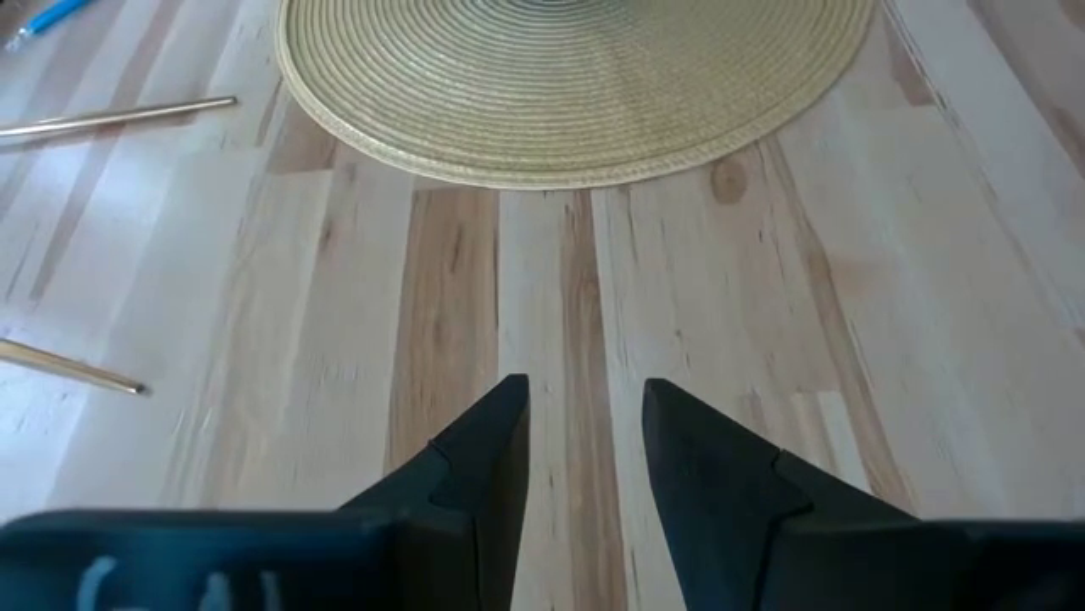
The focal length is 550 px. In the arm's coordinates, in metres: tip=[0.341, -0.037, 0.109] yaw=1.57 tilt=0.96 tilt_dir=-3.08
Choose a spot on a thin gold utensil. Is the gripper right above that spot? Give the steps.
Thin gold utensil: at (36, 362)
Where the gripper would land: (601, 529)
Gap right in the image ≈ -0.250 m
Gap up in the image ≈ 0.075 m
Image right, in the arm's axes = (cos(yaw), sin(yaw)) = (cos(1.57), sin(1.57)) = (0.001, 1.000)
Image up, in the arm's axes = (-sin(yaw), cos(yaw)) = (-1.000, 0.001)
Move = gap right × image right + gap up × image up = -0.250 × (0.001, 1.000) + 0.075 × (-1.000, 0.001) = (-0.075, -0.250) m
New position = tip + move = (0.341, -0.037) + (-0.075, -0.250) = (0.266, -0.287) m
Distance to move = √((-0.075)² + (-0.250)²) = 0.261 m
Lined up (within 0.02 m)? 0.261 ≥ 0.02, so no
